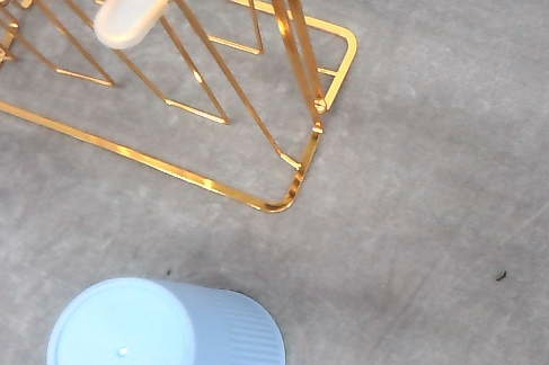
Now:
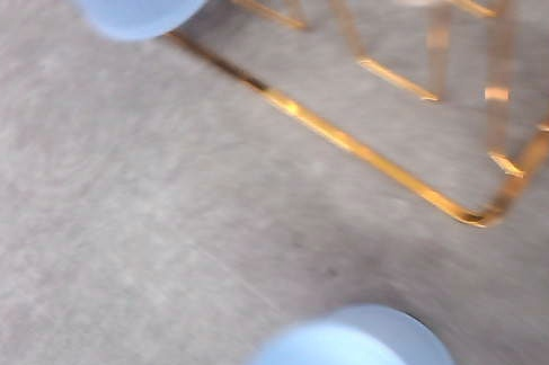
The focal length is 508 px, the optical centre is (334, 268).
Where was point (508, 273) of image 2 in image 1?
[304, 242]
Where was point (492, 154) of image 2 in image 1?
[278, 156]
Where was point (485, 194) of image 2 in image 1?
[278, 186]
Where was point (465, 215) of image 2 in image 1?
[264, 205]
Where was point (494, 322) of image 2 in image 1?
[300, 281]
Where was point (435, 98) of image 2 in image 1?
[226, 121]
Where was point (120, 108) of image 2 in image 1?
out of view
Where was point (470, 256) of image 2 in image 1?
[274, 235]
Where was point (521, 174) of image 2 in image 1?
[299, 166]
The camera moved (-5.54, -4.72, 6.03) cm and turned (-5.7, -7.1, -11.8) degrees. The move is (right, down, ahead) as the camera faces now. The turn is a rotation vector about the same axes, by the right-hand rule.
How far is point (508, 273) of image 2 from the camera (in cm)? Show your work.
Same point in image 1: (304, 242)
Lens distortion: small
With the camera's turn undone = (304, 242) rotated by (5.7, 7.1, 11.8) degrees = (378, 192)
Shift in x = 378 - 508 = -130 px
Pixels from centre = 378 - 334 = 44 px
Depth = (focal length * move right - pixels from centre * move ahead) / shift = (508 * (-5.54) - 44 * 6.03) / (-130) = (-2814.32 - 265.32) / (-130) = -3079.64 / (-130) = 23.7 cm
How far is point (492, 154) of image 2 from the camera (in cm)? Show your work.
Same point in image 1: (278, 156)
Lens distortion: small
With the camera's turn undone = (278, 156) rotated by (5.7, 7.1, 11.8) degrees = (370, 99)
Shift in x = 370 - 492 = -122 px
Pixels from centre = 370 - 334 = 36 px
Depth = (focal length * move right - pixels from centre * move ahead) / shift = (508 * (-5.54) - 36 * 6.03) / (-122) = (-2814.32 - 217.08) / (-122) = -3031.4 / (-122) = 24.8 cm
